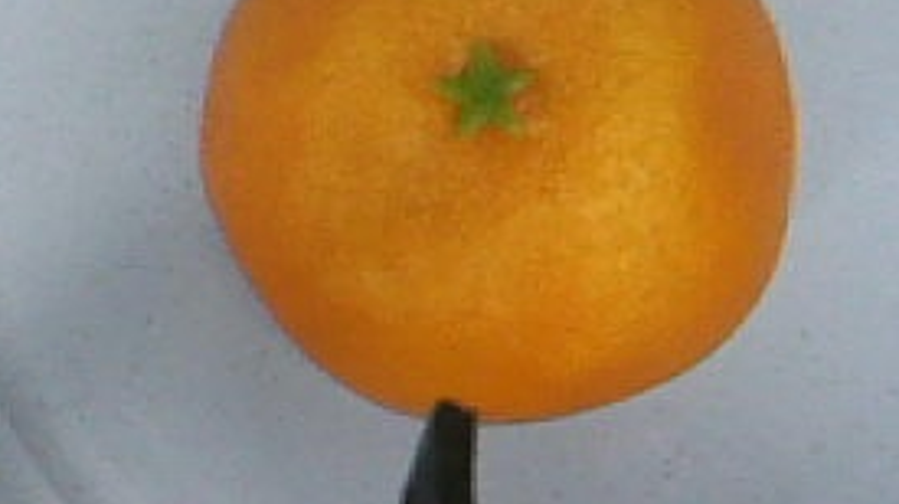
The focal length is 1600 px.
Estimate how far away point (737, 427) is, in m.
0.24
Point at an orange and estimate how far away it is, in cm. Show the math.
Pixel: (498, 139)
Edges: (204, 121), (792, 121)
Size in the image = 792 - 204 = 588 px
Real size: about 7.0 cm
Depth = focal length * real size / size in the image = 1600 * 7.0 / 588 = 19.0 cm
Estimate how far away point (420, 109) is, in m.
0.18
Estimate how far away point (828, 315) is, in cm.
23.8
